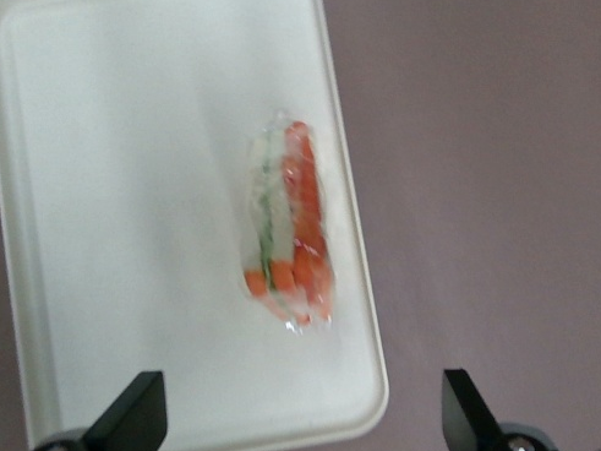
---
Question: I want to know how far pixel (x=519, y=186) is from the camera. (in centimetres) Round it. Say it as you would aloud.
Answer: thirty-six centimetres

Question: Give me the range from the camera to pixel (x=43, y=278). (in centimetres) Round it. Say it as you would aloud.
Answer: thirty-seven centimetres

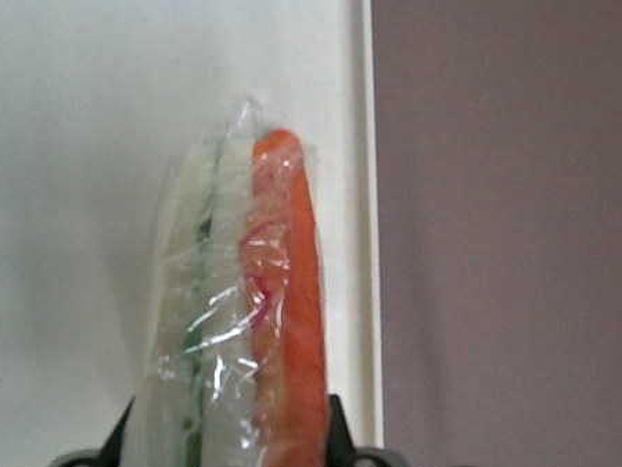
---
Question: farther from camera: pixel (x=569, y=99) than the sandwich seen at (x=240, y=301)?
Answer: yes

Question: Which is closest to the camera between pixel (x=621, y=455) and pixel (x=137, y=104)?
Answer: pixel (x=137, y=104)

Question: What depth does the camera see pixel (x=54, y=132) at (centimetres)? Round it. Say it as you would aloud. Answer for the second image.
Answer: nineteen centimetres

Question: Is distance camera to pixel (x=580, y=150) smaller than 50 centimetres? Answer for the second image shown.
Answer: yes

